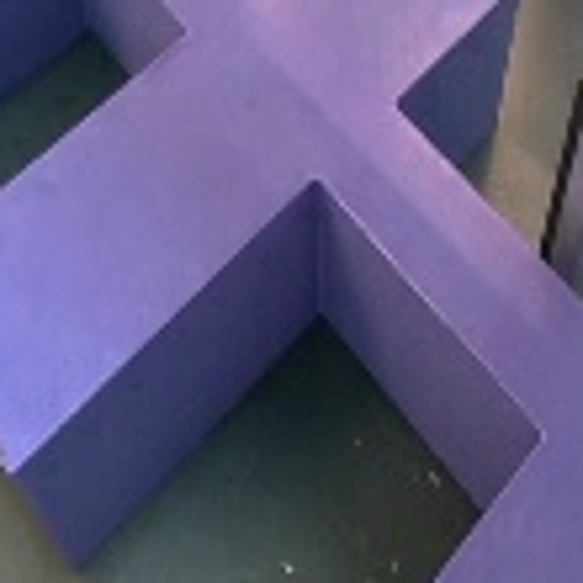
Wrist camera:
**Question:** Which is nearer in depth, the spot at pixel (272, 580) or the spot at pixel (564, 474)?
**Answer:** The spot at pixel (564, 474) is closer.

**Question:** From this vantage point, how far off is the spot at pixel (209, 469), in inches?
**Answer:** Roughly 5 in from the viewpoint.

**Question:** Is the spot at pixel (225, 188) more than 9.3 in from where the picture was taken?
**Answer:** No

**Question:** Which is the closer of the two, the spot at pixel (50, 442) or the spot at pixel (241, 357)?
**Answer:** The spot at pixel (50, 442) is the nearer one.

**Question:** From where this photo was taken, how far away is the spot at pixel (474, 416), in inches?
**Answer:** The spot at pixel (474, 416) sits about 5 in away.

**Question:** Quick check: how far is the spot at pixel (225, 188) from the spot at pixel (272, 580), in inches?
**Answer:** ~2 in

